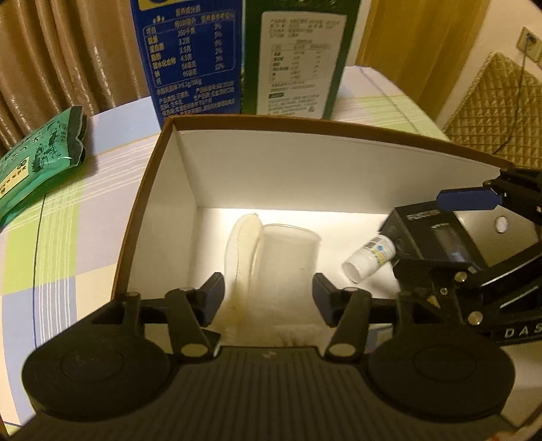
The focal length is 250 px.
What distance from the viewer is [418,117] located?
378 mm

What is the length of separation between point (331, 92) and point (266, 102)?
0.293 ft

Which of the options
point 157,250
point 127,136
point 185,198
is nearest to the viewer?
point 157,250

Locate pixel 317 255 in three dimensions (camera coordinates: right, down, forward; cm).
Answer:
(4.3, 3.2, 23.7)

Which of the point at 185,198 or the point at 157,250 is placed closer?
the point at 157,250

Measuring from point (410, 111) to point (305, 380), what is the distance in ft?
1.582

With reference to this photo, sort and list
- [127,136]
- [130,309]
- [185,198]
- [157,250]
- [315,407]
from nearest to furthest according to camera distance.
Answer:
1. [315,407]
2. [130,309]
3. [157,250]
4. [185,198]
5. [127,136]

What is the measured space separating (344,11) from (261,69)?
0.109 m

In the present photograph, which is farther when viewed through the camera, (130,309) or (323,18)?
(323,18)

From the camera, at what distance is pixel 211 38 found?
0.167m

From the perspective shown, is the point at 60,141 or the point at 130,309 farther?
the point at 60,141

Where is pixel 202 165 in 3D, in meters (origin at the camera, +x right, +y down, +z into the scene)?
(-0.055, -0.045, 0.194)

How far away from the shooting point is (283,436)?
3.5 cm

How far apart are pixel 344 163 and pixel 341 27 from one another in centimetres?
15.6

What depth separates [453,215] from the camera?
0.212 meters

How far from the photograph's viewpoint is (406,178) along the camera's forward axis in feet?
0.672

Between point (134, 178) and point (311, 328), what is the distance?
0.797 feet

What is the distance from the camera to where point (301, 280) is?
0.730 ft

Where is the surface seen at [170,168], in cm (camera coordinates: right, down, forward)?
(-7.1, -3.7, 16.7)

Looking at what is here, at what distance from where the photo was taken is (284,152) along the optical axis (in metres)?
0.183

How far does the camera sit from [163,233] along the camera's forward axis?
0.529 ft

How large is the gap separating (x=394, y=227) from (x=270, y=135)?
0.139m

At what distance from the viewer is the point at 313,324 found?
0.199 meters
